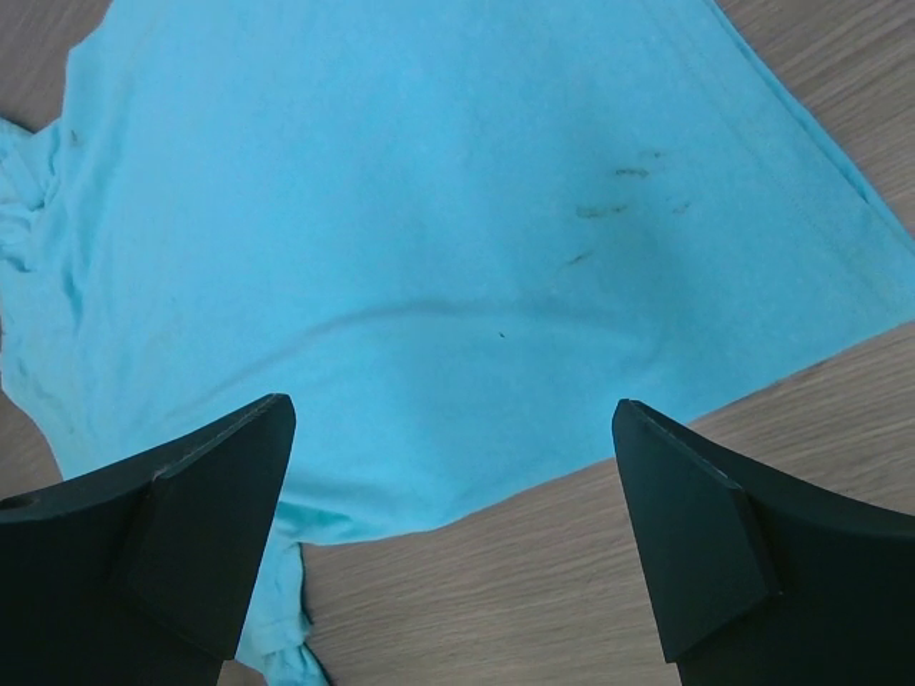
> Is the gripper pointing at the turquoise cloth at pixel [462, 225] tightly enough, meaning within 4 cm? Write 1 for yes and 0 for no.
0
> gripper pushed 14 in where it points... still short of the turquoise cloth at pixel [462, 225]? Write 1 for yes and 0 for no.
0
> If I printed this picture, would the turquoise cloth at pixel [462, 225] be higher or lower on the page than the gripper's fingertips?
higher
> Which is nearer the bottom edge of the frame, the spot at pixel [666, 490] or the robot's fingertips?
the spot at pixel [666, 490]
